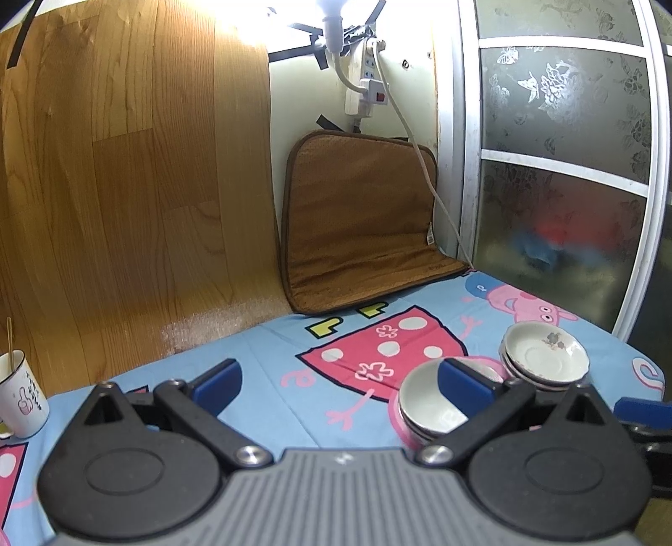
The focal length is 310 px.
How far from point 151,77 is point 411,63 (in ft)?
1.670

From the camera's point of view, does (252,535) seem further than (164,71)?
No

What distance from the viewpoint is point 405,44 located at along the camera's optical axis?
503 millimetres

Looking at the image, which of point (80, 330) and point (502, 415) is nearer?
point (502, 415)

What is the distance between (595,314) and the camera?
0.506 m

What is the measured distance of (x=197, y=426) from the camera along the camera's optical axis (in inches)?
2.68

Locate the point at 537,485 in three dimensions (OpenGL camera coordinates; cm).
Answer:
(3.7, -3.8, -4.3)

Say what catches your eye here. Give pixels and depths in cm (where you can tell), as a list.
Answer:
- bowls (436,405): 25.6 cm
- white paper cup (19,393)
- plates (545,355): 31.8 cm

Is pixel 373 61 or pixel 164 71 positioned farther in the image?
pixel 373 61

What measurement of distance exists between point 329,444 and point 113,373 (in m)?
0.317

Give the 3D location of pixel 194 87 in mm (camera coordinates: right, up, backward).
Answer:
(-203, 272, -325)

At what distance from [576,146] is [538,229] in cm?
20.4

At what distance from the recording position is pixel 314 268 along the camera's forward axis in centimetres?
53.7

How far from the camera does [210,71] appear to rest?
1.071 ft

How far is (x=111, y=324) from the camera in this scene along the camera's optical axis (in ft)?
1.203

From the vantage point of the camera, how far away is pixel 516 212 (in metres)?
0.602

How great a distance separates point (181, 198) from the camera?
383mm

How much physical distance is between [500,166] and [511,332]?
0.435 meters
